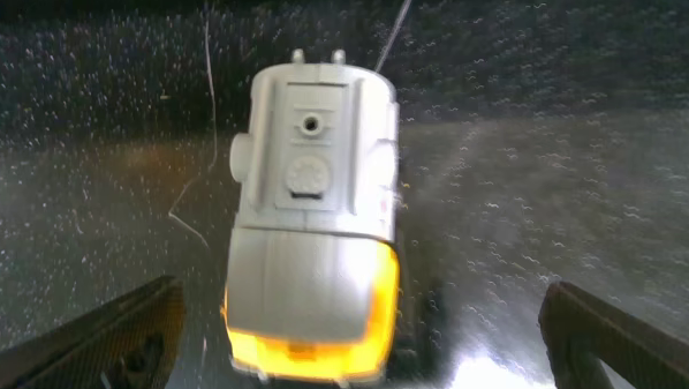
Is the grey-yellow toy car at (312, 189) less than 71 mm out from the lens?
No
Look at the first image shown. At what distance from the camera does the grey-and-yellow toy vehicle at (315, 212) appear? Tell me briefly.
Depth: 96 mm.
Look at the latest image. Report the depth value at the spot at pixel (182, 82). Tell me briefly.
It's 183 mm away.
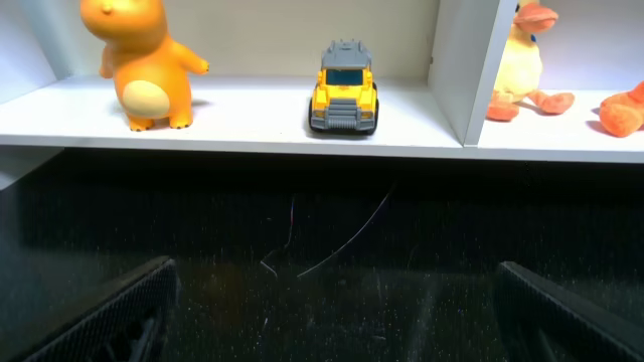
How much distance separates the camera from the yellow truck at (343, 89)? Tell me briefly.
Close to 283 mm.
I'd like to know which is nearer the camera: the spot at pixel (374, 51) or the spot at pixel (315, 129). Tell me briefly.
The spot at pixel (315, 129) is closer to the camera.
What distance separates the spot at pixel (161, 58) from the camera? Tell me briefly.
It's 292 mm away.
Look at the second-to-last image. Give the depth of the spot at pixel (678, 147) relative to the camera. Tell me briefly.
176 mm from the camera.
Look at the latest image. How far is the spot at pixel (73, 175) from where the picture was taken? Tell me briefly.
I'd estimate 428 mm.
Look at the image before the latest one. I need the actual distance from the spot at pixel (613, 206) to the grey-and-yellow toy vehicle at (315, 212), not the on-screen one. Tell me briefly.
Around 149 mm.
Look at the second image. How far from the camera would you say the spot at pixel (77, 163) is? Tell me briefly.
Depth: 453 mm.
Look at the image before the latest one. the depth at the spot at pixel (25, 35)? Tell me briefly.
Depth: 190 mm.
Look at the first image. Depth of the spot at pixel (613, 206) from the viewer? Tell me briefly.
The depth is 169 mm.
